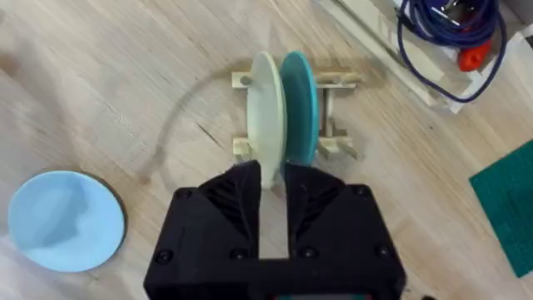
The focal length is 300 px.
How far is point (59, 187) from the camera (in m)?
0.315
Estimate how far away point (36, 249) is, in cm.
32.5
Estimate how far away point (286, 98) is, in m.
0.257
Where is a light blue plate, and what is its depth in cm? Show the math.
Location: (65, 216)
Opposite edges: (8, 221), (124, 221)
Apparent size = 124 - 8 = 116 px
Actual size ≈ 11.7 cm
Distance from the camera = focal length * actual size / apparent size = 300 * 11.7 / 116 = 30.3 cm
